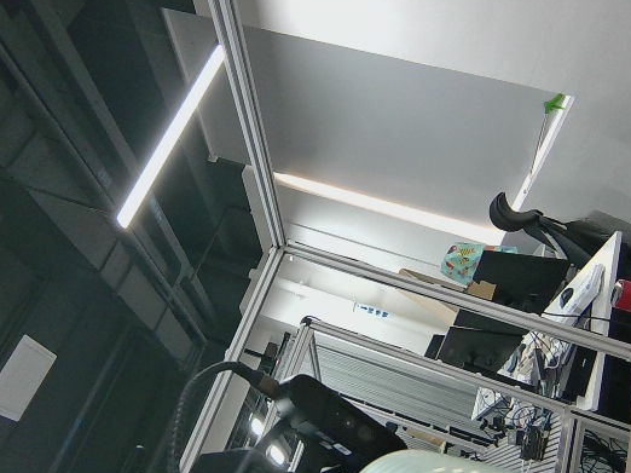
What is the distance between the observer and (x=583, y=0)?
2.722 metres

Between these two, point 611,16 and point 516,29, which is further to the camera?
point 516,29

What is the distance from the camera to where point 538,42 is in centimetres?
299.6

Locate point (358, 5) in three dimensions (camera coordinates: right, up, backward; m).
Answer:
(0.245, 1.321, -3.231)

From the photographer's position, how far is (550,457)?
73.25 inches

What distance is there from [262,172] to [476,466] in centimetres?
101.8

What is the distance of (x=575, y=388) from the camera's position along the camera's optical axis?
6.457 feet

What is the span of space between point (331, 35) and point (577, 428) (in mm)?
2628

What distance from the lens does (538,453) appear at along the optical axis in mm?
1961

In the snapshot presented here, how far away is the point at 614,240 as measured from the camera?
86.98 inches

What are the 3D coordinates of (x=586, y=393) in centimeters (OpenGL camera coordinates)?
(94.2, -54.6, -192.8)

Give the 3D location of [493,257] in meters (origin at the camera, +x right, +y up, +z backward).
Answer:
(0.683, -0.079, -2.144)

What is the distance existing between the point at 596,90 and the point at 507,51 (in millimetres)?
534

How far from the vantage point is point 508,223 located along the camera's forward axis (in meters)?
2.747

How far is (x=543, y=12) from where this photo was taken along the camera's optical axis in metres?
2.848

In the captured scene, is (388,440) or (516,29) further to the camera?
(516,29)

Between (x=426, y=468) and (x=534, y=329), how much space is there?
1.279 meters

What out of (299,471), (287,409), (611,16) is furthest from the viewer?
(611,16)

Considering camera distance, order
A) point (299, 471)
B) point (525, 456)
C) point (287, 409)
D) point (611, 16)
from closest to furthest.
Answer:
point (287, 409) → point (299, 471) → point (525, 456) → point (611, 16)

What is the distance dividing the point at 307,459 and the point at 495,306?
3.575ft

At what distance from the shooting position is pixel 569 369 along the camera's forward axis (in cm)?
200.4

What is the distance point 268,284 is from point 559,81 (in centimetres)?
247.2
